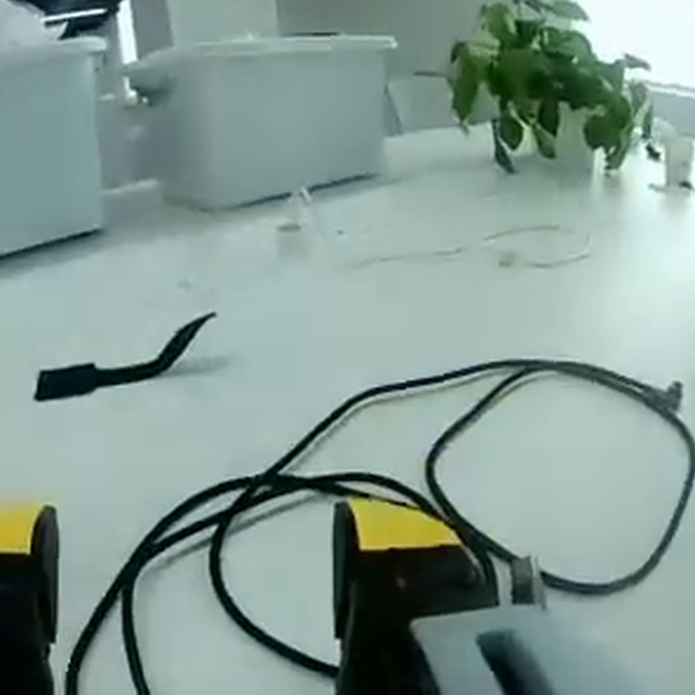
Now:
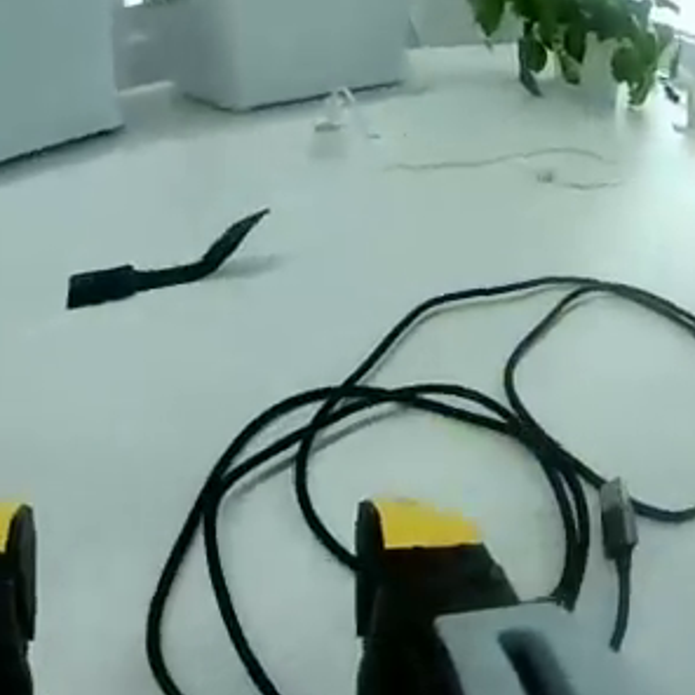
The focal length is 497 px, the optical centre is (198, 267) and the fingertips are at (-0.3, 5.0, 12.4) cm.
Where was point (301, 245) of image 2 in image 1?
[252, 344]
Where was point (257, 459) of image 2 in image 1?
[174, 538]
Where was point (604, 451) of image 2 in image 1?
[521, 528]
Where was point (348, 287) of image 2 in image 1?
[288, 383]
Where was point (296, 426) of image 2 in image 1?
[216, 510]
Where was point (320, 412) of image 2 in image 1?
[240, 498]
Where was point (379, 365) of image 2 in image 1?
[303, 455]
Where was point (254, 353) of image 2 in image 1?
[191, 445]
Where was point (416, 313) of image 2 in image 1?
[348, 405]
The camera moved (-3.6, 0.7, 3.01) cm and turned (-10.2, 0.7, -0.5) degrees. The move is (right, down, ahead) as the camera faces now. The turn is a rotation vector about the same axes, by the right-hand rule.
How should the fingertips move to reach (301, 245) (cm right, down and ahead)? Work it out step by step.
In image 1: (252, 344)
Lens distortion: small
Without the rotation = (252, 344) rotated by (10.2, -0.7, 0.5) degrees = (245, 255)
Disparity in x = 245 - 301 = -56 px
Pixels from centre = 245 - 198 = 47 px
Depth = (focal length * move right - pixels from centre * move ahead) / disparity = (497 * (-3.6) - 47 * 3.01) / (-56) = (-1789.2 - 141.47) / (-56) = -1930.67 / (-56) = 34.5 cm
Right of the camera: about 7.3 cm
Down from the camera: about -1.6 cm
Offset = (right, down, depth) - fingertips = (7.3, -1.6, 34.5) - (-0.3, 5.0, 12.4) = (7.6, -6.6, 22.1) cm
Between the fingers? no
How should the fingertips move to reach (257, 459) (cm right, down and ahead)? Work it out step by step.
In image 1: (174, 538)
Lens distortion: large, but it has little effect on this depth
Without the rotation = (174, 538) rotated by (10.2, -0.7, 0.5) degrees = (168, 432)
Disparity in x = 168 - 257 = -89 px
Pixels from centre = 168 - 198 = -30 px
Depth = (focal length * move right - pixels from centre * move ahead) / disparity = (497 * (-3.6) - (-30) * 3.01) / (-89) = (-1789.2 - (-90.3)) / (-89) = -1698.9 / (-89) = 19.1 cm
Right of the camera: about 2.4 cm
Down from the camera: about 7.8 cm
Offset = (right, down, depth) - fingertips = (2.4, 7.8, 19.1) - (-0.3, 5.0, 12.4) = (2.7, 2.8, 6.7) cm
Between the fingers? no
